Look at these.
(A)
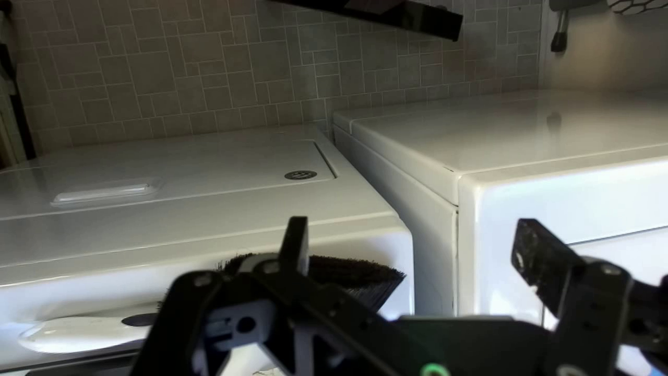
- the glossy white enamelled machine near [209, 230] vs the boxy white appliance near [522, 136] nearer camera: the glossy white enamelled machine
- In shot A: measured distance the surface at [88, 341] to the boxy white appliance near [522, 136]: 56.8 cm
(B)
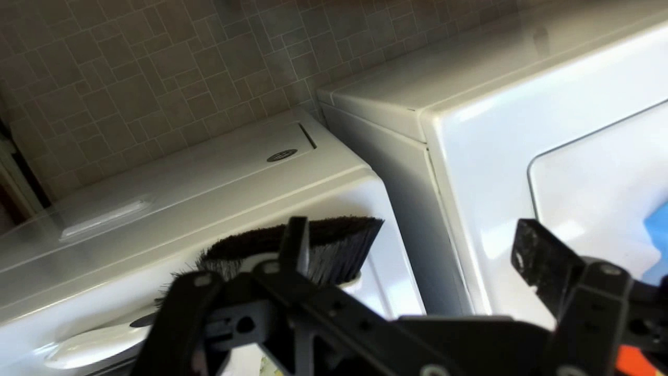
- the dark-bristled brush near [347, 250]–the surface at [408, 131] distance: 16.6 cm
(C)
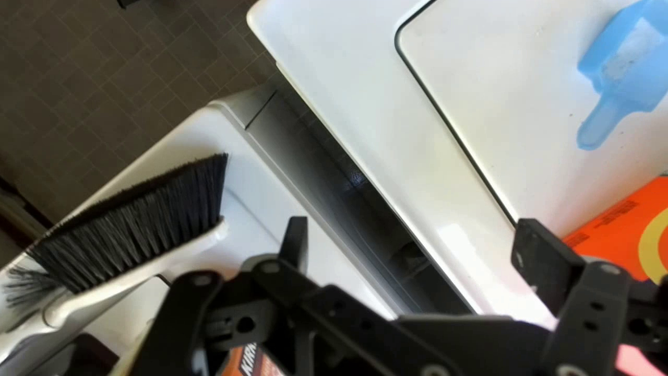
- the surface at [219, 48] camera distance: 117.1 cm
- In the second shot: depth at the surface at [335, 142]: 55.6 cm
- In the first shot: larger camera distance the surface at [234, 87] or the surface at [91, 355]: the surface at [234, 87]
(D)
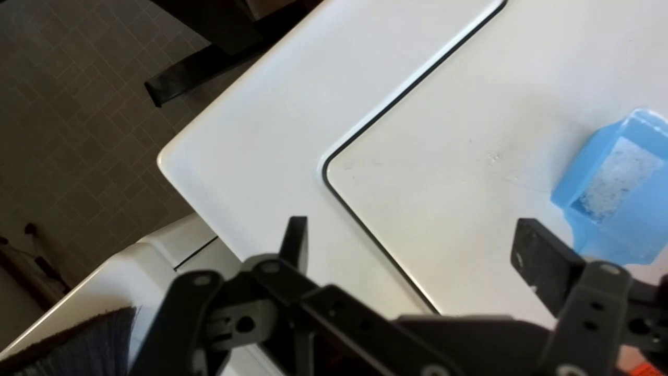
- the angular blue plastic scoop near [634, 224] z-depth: 27.2 cm
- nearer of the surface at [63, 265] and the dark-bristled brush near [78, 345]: the dark-bristled brush near [78, 345]
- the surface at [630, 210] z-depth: 27.1 cm
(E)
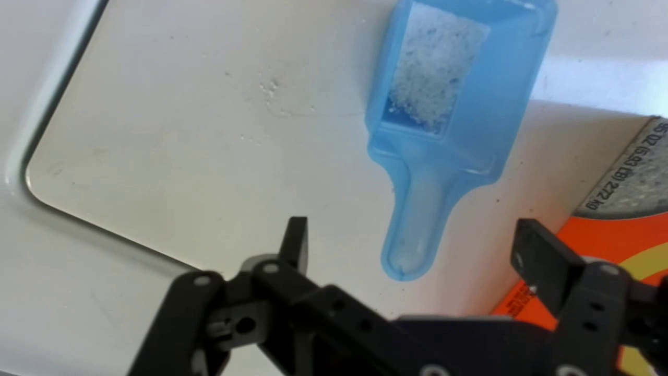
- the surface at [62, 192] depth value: 17.7 cm
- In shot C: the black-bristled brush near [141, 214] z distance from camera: 28.9 cm
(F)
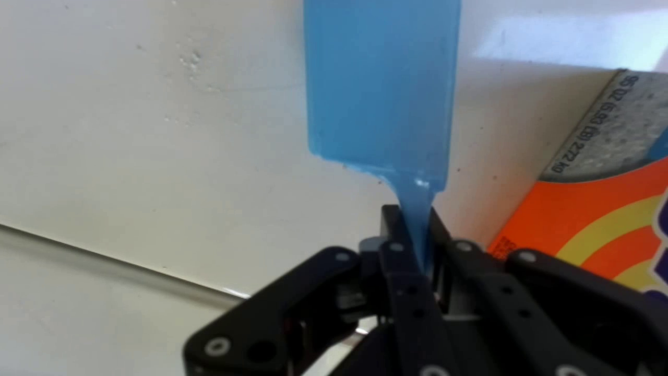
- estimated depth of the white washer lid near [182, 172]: 17.5 cm
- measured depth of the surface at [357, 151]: 14.8 cm
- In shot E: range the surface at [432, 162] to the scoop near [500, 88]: 5.2 cm
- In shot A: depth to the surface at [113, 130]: 117.4 cm
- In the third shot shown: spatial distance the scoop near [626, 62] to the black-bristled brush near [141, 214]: 42.8 cm
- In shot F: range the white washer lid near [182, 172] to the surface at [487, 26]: 16.2 cm
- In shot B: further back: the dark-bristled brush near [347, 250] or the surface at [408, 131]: the surface at [408, 131]
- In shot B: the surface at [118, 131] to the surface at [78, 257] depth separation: 73.8 cm
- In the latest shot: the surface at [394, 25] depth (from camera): 13.3 cm
